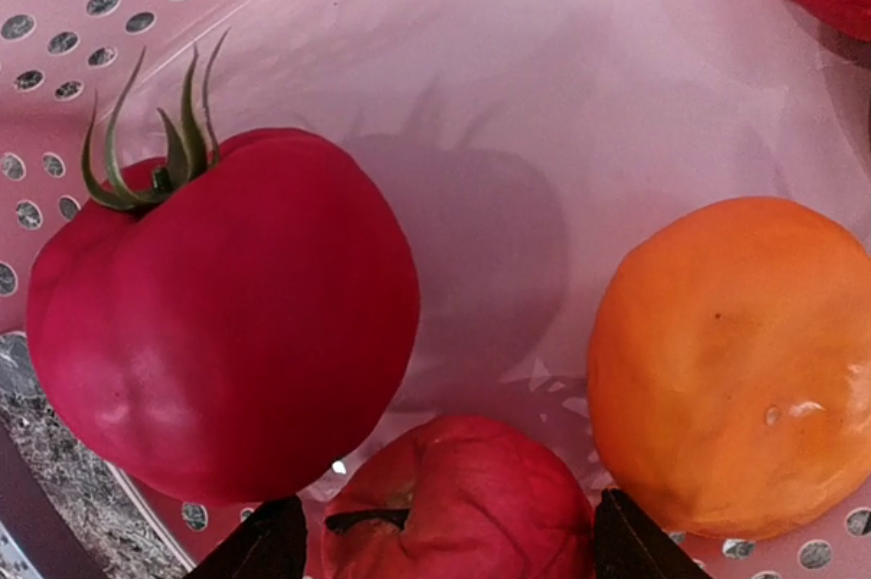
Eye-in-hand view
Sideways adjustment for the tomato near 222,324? 3.2 centimeters left
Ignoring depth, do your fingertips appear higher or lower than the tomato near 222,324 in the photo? Lower
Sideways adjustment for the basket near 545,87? 2.4 centimeters right
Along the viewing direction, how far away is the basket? Approx. 12.0 centimeters
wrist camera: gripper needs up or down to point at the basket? Up
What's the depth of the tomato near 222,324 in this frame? Approx. 6.4 centimeters
